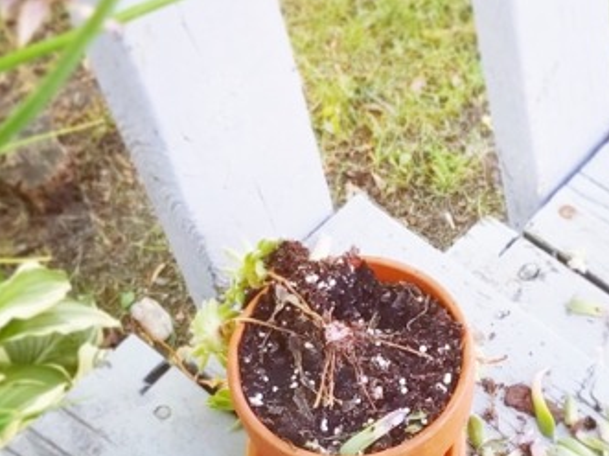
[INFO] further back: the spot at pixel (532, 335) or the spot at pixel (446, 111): The spot at pixel (446, 111).
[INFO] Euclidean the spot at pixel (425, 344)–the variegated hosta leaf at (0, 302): 17 in.
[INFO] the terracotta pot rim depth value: 32 in.
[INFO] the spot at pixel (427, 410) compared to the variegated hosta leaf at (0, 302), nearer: The spot at pixel (427, 410).
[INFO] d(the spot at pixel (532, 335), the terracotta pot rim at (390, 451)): 6 in.
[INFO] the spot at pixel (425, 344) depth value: 33 in.
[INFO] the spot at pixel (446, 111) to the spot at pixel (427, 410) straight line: 16 in.
